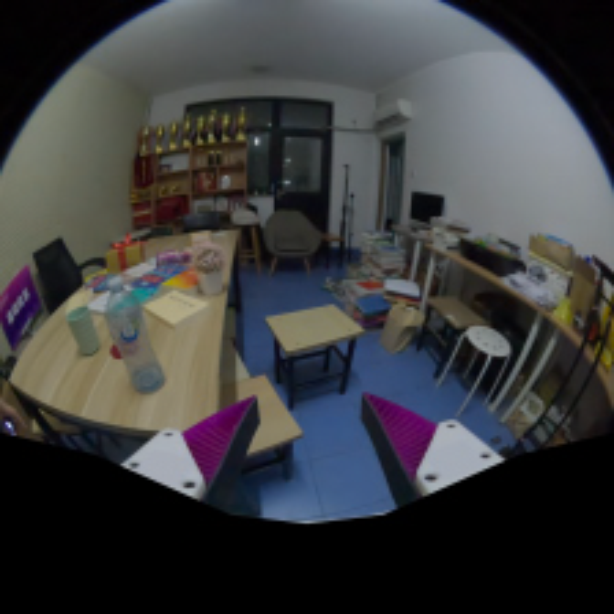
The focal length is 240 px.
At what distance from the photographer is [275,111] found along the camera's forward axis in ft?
9.017

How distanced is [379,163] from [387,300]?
2.784 meters

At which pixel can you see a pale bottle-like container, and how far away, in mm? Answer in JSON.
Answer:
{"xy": [127, 333], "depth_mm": 296}

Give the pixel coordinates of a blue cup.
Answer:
(86,327)

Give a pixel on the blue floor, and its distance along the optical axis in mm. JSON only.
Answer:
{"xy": [330, 426], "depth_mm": 1185}

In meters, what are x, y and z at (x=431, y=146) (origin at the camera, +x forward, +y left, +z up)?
(1.942, -1.373, 1.772)

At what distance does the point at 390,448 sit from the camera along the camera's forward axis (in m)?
0.089

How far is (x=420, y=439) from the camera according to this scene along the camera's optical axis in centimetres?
8.7

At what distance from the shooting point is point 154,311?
1.978ft

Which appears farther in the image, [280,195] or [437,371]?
[280,195]

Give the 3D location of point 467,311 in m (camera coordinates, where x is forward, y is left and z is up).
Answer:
(1.428, -1.127, -0.039)

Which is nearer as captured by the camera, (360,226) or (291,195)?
(291,195)

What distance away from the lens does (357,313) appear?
201.0cm

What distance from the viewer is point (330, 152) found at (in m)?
3.254

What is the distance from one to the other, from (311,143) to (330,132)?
386 millimetres

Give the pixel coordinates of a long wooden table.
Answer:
(83, 379)

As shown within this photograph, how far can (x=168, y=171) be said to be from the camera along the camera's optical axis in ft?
8.473

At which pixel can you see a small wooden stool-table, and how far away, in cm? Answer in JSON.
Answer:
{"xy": [313, 335], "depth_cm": 111.0}

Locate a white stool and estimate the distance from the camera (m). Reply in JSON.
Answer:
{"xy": [486, 341], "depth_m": 1.072}

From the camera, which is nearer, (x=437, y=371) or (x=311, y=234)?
(x=437, y=371)

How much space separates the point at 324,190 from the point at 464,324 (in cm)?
310.8

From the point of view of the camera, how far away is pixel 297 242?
9.656ft

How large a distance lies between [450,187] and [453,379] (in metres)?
1.786
